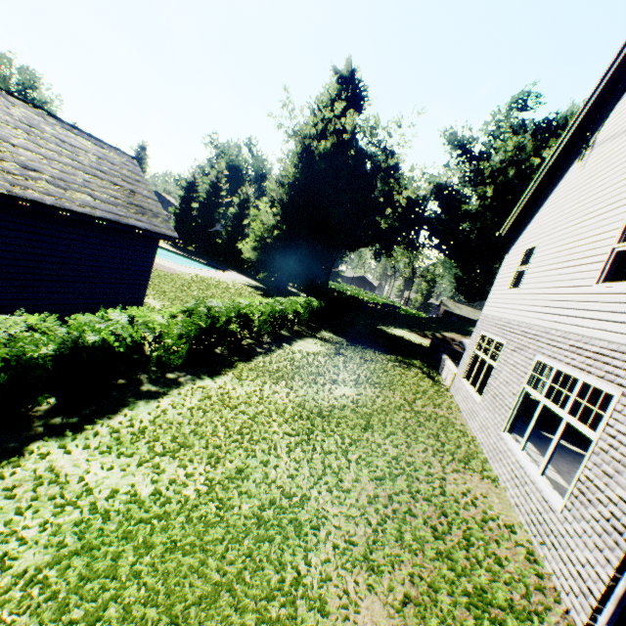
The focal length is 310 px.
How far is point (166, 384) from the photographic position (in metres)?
7.78

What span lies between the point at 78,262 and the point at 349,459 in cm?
880

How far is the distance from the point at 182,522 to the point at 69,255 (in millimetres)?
7822

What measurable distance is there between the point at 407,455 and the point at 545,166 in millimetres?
10479

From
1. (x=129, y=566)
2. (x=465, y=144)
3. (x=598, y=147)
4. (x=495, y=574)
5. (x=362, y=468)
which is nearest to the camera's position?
(x=129, y=566)

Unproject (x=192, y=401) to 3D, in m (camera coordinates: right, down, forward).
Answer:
(-2.80, 2.05, 7.25)

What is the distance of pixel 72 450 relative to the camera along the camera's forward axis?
188 inches

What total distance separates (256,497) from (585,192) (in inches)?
403

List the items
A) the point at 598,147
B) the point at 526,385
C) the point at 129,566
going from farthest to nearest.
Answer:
the point at 598,147 → the point at 526,385 → the point at 129,566

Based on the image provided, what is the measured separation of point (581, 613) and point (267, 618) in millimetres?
3870

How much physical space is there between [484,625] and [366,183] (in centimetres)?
2942

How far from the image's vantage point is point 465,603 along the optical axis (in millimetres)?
3701

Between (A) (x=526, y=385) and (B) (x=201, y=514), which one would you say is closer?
(B) (x=201, y=514)

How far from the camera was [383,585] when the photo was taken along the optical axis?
12.4ft

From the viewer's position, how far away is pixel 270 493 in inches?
192

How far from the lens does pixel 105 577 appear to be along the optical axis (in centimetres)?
323

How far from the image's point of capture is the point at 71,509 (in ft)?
12.6

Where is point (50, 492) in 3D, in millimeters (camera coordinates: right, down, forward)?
(-3402, 2325, 4055)

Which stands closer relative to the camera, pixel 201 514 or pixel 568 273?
pixel 201 514

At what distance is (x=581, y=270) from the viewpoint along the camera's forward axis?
6.75m

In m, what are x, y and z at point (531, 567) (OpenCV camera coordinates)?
(3.10, 3.61, 4.43)

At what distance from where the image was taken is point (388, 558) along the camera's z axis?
4164 millimetres

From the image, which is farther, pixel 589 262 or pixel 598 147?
pixel 598 147
